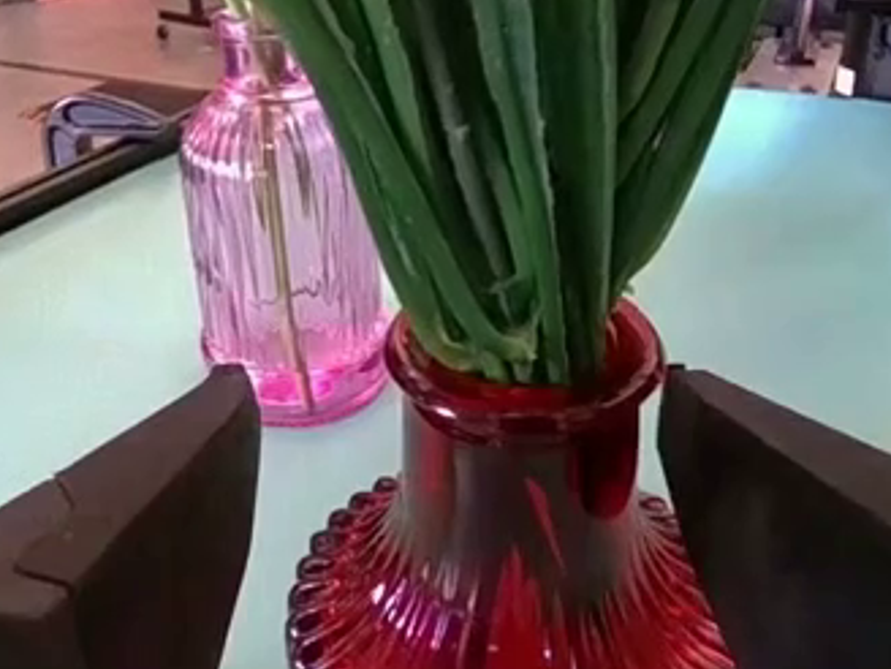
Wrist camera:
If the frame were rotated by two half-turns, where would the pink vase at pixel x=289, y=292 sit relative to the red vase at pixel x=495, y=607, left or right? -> left
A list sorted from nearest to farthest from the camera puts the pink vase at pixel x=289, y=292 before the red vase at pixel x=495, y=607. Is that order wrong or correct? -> wrong
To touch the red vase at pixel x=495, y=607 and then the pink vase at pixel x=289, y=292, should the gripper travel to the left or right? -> left
